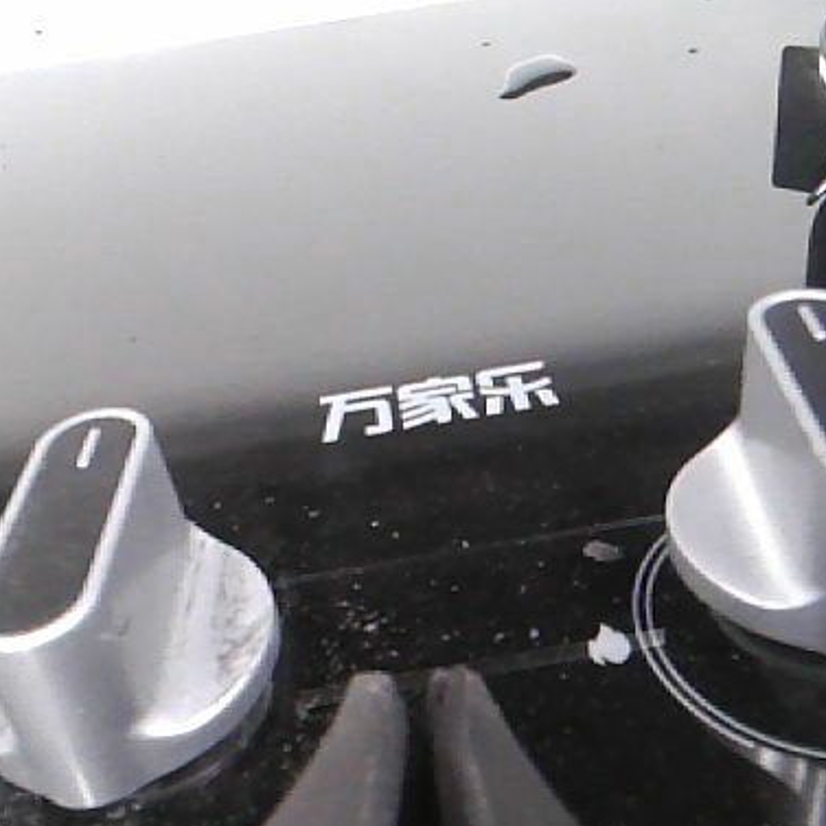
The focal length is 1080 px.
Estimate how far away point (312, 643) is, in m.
0.169
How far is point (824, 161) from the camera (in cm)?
27.6
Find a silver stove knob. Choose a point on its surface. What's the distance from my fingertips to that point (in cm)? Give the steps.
Where the fingertips would meet: pixel (413, 751), depth ≈ 11.6 cm
Silver stove knob: pixel (121, 632), depth ≈ 13.0 cm
Forward = object depth − fingertip depth = 13.0 − 11.6 = 1.4 cm
Right of the fingertips ≈ -3.5 cm
Down from the fingertips ≈ -1.0 cm
Total distance = √(forward² + right² + down²) = √(1.4² + (-3.5)² + (-1.0)²) = 3.9 cm
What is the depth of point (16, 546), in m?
0.133
